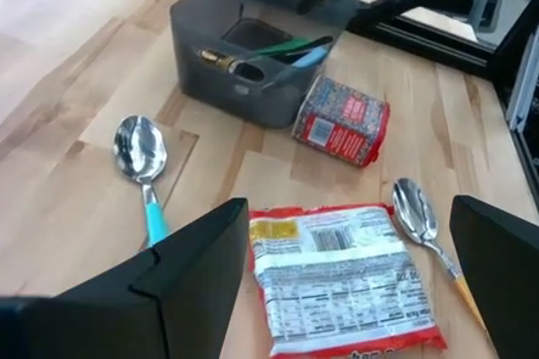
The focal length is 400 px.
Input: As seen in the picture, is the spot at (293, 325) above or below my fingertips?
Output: Below
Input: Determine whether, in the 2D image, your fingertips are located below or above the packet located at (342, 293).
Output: Above
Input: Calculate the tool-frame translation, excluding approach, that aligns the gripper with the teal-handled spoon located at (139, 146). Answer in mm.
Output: Left 149 millimeters and down 53 millimeters
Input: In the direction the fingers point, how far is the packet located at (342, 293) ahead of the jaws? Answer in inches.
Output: 4.6 inches
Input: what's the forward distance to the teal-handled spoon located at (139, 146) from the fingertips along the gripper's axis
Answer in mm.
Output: 193 millimeters
